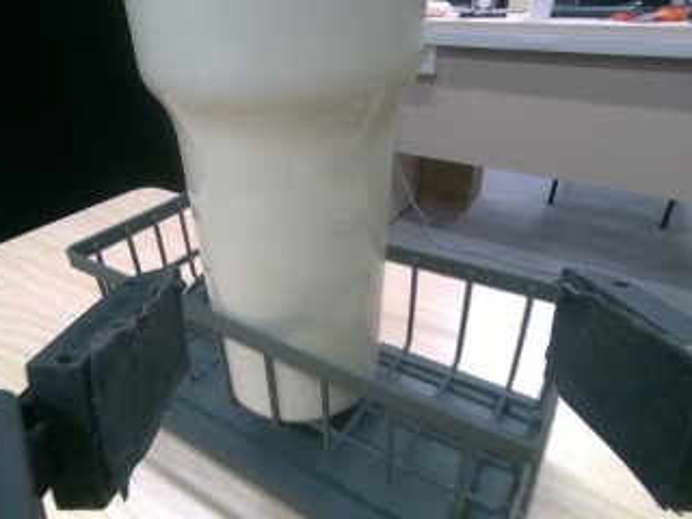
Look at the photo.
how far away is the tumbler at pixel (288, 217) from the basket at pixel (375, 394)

0.067 metres

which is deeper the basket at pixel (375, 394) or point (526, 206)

point (526, 206)

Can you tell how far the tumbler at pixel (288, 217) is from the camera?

0.158 metres

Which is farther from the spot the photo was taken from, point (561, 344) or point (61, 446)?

point (561, 344)

